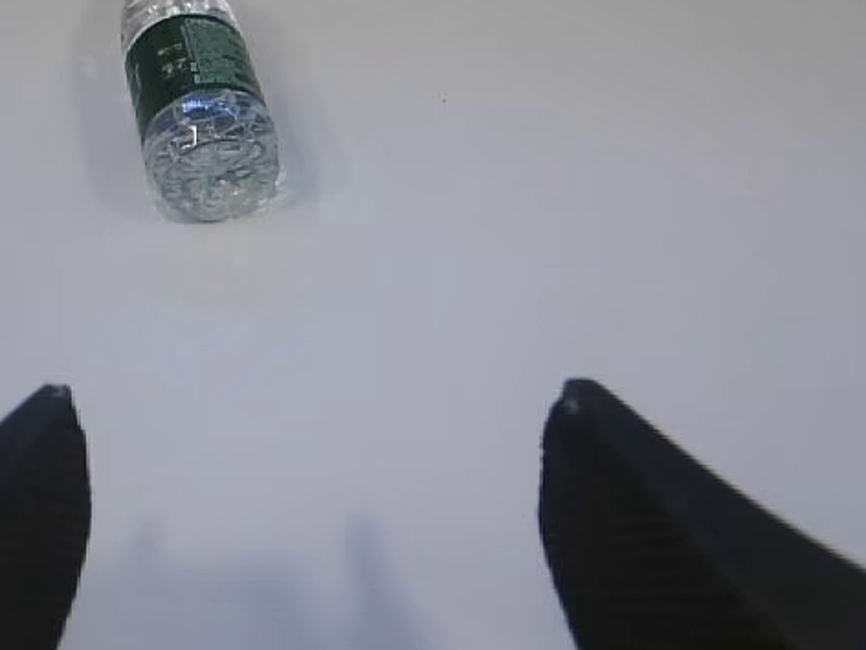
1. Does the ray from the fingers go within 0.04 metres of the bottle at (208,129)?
No.
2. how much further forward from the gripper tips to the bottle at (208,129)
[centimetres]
Around 26.2 centimetres to go.
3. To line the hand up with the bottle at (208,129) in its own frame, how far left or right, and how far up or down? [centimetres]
Go 3.9 centimetres left and 4.9 centimetres down.
